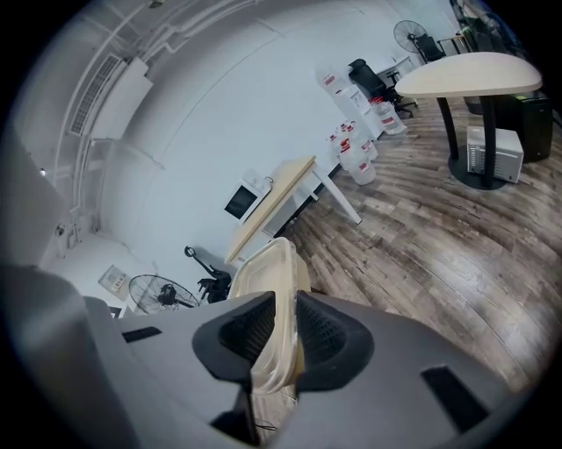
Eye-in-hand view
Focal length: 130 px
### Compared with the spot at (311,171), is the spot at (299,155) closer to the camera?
No.

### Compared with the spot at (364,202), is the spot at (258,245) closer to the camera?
No.

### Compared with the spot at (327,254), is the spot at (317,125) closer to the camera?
No.

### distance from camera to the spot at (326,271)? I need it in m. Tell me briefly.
1.27 metres or so.

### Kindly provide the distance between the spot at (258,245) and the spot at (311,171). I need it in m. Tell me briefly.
I get 1.84 metres.

